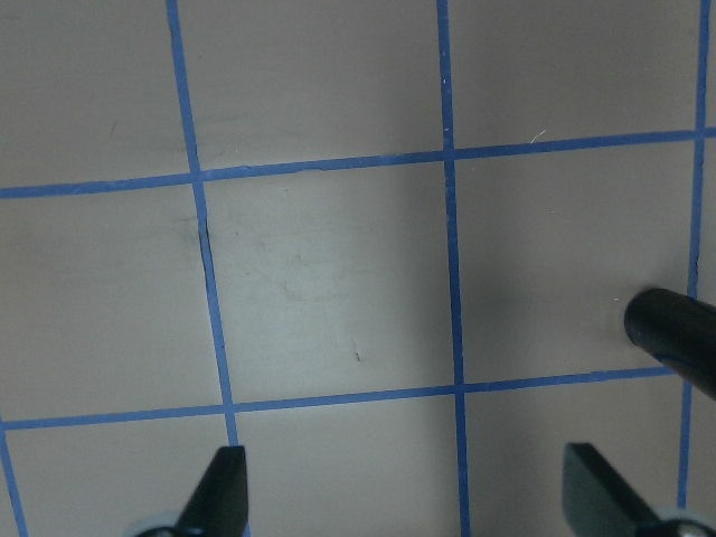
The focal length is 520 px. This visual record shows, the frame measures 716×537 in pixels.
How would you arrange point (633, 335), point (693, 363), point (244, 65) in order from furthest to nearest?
point (633, 335), point (244, 65), point (693, 363)

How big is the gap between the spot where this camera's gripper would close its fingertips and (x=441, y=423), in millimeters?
406

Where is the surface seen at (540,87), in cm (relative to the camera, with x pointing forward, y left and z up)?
(48.1, -16.5, 16.7)

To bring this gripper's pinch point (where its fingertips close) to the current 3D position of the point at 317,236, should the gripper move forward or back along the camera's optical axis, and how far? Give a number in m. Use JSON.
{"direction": "forward", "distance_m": 0.344}

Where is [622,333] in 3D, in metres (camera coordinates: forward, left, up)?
(0.530, -0.266, -0.068)

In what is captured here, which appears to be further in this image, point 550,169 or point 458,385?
point 458,385

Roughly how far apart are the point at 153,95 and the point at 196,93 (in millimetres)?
39

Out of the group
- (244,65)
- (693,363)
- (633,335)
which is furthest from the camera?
(633,335)

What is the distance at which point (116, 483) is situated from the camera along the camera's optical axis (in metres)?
0.552

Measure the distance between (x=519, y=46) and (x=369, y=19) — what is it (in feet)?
0.456

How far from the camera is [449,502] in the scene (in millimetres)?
564

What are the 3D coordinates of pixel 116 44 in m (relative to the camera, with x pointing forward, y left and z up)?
(0.465, 0.222, 0.202)

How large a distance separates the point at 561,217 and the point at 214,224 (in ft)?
1.105

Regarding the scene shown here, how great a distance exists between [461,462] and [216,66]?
0.467m

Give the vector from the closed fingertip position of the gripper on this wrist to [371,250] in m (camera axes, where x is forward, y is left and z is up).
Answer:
(0.347, 0.003, 0.076)

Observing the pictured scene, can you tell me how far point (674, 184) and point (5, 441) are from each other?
72.8 centimetres

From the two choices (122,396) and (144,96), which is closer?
(144,96)

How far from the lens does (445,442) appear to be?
55.0 centimetres

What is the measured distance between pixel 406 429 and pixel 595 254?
26.2 cm

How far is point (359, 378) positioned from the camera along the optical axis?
21.02 inches

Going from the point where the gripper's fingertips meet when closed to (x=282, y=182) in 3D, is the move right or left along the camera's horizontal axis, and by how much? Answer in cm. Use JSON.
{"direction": "left", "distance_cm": 8.9}

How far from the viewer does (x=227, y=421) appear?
540 mm

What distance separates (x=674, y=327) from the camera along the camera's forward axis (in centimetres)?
44.6

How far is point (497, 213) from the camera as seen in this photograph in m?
0.503

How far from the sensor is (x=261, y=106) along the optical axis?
47.9cm

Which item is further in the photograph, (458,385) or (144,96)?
(458,385)

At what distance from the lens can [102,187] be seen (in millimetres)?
490
